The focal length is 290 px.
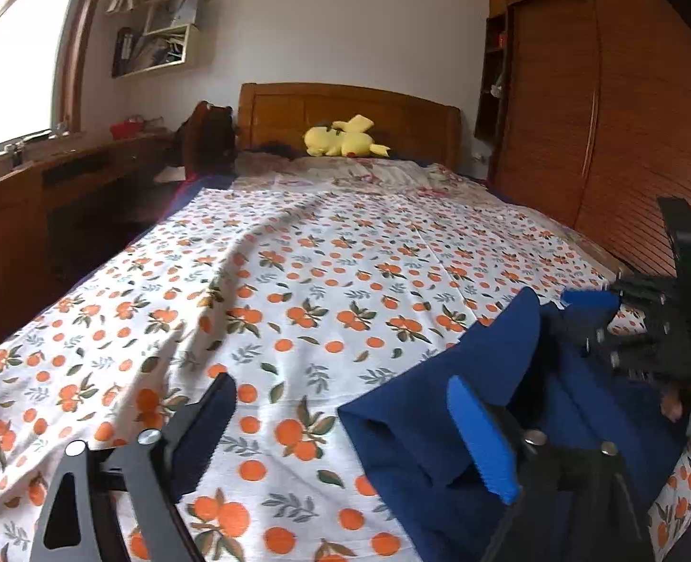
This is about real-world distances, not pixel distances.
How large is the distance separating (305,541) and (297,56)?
7.001ft

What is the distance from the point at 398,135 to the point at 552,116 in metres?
0.99

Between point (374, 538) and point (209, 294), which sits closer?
point (374, 538)

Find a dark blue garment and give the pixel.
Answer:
(445,434)

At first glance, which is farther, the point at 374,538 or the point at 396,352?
the point at 396,352

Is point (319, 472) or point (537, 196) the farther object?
point (537, 196)

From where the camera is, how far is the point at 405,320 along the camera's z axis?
1.260ft

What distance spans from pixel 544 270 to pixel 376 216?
477 millimetres

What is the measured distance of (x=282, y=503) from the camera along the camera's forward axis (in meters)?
0.16

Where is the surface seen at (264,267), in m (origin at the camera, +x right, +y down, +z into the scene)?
(-0.130, -0.022, 0.459)

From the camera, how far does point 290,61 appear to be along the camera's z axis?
58.54 inches

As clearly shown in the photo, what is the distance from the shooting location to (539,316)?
251 millimetres

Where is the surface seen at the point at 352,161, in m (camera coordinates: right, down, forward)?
(0.037, -0.637, 1.478)

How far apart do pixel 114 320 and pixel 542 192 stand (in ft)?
5.43

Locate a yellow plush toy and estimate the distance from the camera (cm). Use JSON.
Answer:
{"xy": [344, 138], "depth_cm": 153.9}

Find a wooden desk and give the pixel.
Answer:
(21, 214)

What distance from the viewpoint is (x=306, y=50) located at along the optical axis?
1464 millimetres

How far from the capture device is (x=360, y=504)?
6.55 inches

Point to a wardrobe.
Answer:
(606,143)

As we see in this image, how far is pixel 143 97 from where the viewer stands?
138.4cm

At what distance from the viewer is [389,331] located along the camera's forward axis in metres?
0.36

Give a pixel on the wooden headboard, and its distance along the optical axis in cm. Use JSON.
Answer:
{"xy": [344, 105], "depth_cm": 161.8}
